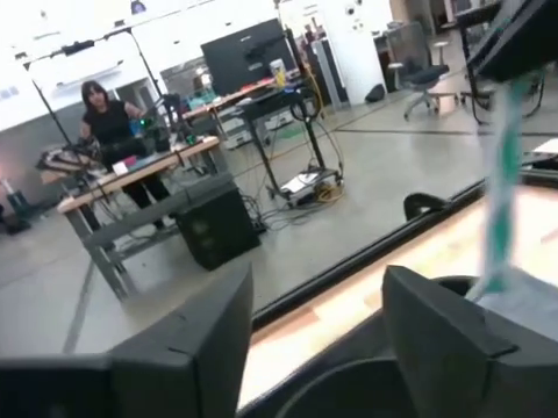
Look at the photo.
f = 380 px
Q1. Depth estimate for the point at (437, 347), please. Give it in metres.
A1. 0.074 m

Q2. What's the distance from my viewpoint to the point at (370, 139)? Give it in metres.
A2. 4.472 m

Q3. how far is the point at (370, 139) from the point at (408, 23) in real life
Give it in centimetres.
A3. 154.7 cm

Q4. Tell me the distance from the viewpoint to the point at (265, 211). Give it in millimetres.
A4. 3512 mm

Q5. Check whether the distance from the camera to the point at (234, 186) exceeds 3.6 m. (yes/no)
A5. No

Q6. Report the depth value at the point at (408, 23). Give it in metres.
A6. 4.597 m

